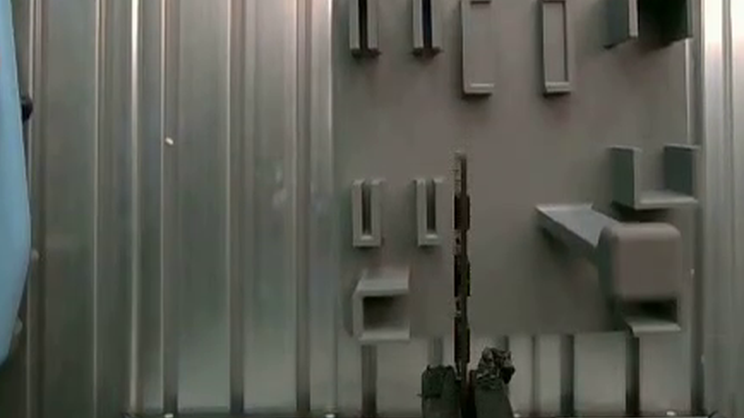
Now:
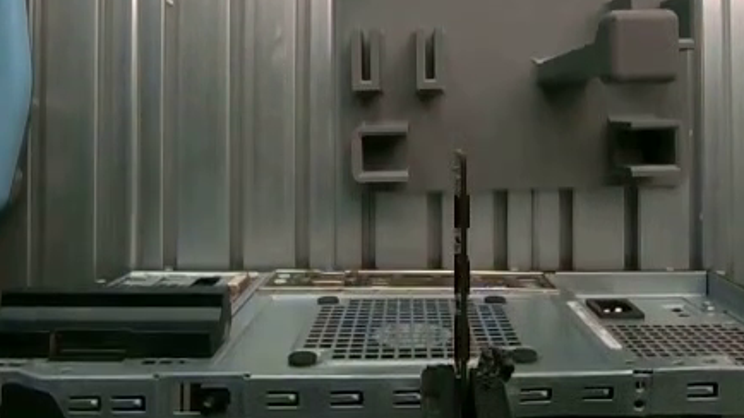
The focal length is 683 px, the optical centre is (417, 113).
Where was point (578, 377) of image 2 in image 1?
out of view
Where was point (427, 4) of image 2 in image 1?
[428, 149]
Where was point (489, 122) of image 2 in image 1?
[489, 267]
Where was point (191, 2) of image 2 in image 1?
[190, 142]
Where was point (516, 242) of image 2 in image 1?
[517, 386]
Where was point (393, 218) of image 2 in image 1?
[394, 362]
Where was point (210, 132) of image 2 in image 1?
[210, 277]
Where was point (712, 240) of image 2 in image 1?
[712, 383]
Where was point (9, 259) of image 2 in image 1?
[9, 404]
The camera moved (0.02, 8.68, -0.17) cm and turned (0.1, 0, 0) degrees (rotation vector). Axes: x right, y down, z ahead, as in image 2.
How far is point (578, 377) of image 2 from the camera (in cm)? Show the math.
Match in image 1: out of view, so can't triangulate
Estimated depth ≈ 23.7 cm
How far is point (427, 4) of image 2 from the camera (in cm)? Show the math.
Match in image 1: (428, 149)
Lens distortion: small
Corrected for the turn = (428, 149) rotated by (-0.1, 0, 0) degrees = (428, 150)
Disparity in y = 150 - 4 = 146 px
Pixels from centre = 150 - 113 = 37 px
Depth = (focal length · move down - pixels from centre · move ahead) / disparity = (683 · 8.68 - 37 · (-0.17)) / 146 = (5928.44 - (-6.29)) / 146 = 5934.73 / 146 = 40.6 cm
